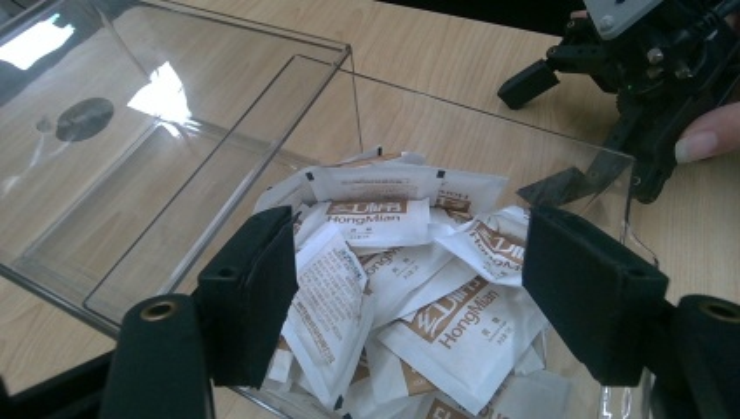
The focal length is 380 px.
> Is point (175, 137) more distant from the camera than 0.61 meters? Yes or no?
No
> Is point (463, 74) more distant from the camera than 0.5 meters? Yes or no?
No
> Is point (571, 135) more distant from the camera than 0.69 meters? Yes or no?
No
> Is point (348, 21) more distant from the camera than 0.9 meters? Yes or no?
No
> Is point (697, 185) more distant from the camera than 0.2 meters? Yes or no?
Yes
> Is point (468, 323) more distant from the camera than 0.3 meters? Yes or no?
No
> Estimate depth: point (484, 177). In meters, please. Round it.
0.19 meters
